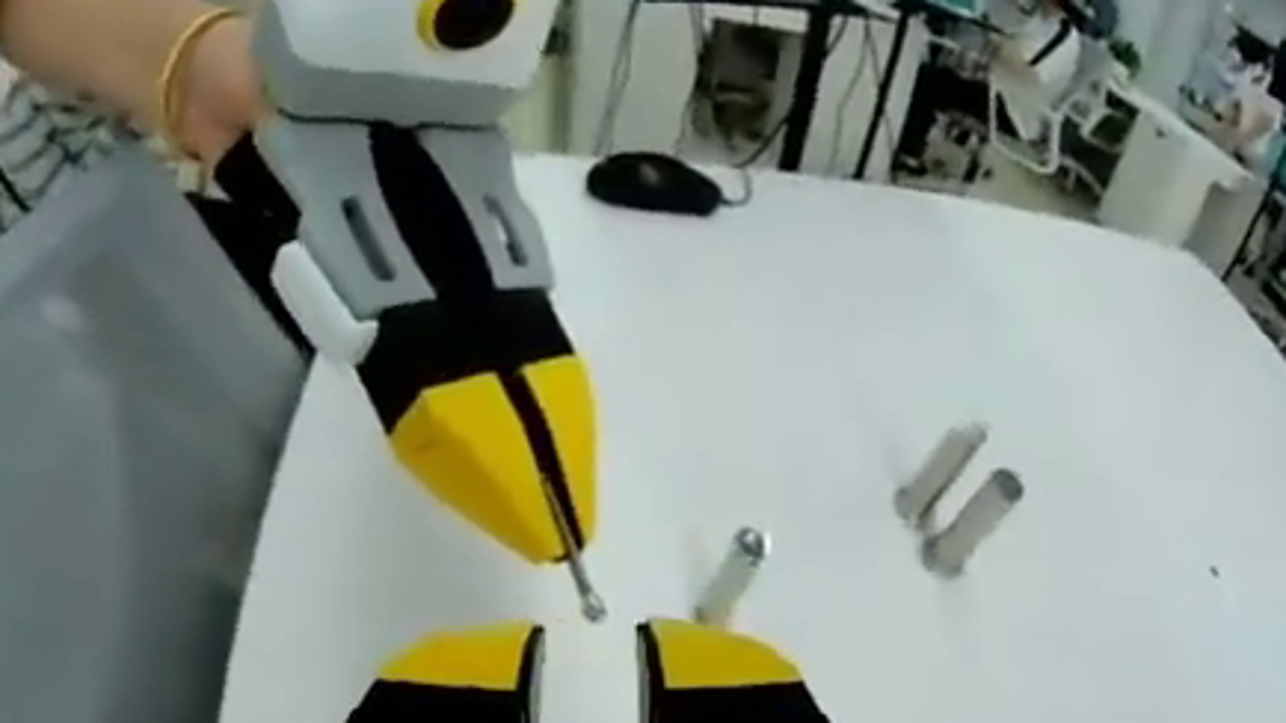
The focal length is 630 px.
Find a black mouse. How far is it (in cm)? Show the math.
Location: (635, 179)
Edges: (591, 174), (720, 190)
Span in the image = √((720 − 591)² + (190 − 174)²) = 130 px
Actual span ≈ 10.6 cm
Distance from the camera = focal length × actual span / span in the image = 630 × 10.6 / 130 = 51.4 cm
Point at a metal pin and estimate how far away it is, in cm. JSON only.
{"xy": [964, 440], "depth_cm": 24.4}
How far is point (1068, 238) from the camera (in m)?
0.564
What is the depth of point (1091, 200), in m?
2.603
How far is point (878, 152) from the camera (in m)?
1.959
